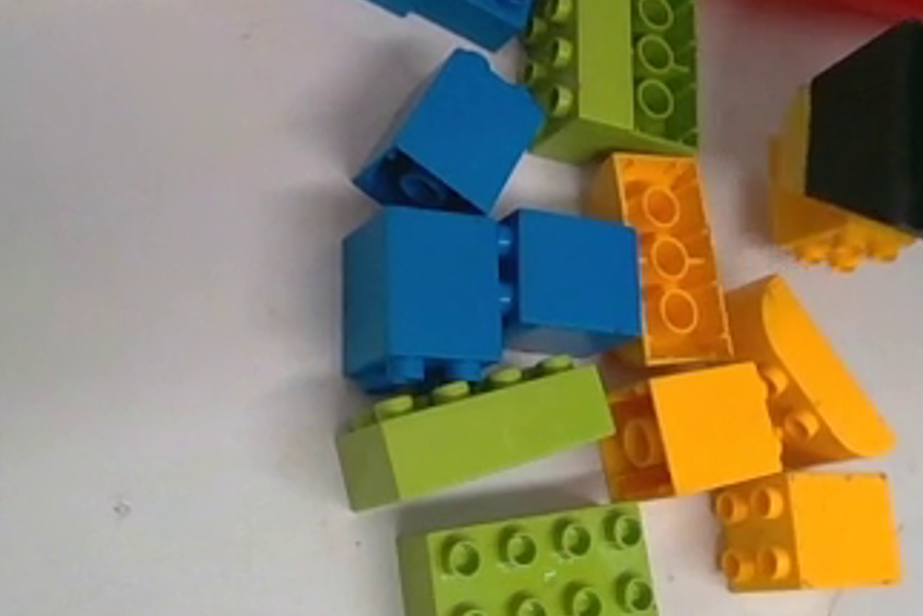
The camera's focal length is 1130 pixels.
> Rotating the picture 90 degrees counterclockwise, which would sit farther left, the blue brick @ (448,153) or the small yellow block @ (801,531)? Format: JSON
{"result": "the blue brick"}
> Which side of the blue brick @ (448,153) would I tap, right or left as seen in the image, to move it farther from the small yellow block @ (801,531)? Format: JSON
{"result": "right"}
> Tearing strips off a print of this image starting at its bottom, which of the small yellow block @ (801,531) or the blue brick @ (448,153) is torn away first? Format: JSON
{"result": "the small yellow block"}
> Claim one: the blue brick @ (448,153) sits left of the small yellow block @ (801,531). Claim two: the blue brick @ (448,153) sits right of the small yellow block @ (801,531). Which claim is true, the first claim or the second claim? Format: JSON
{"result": "the first claim"}
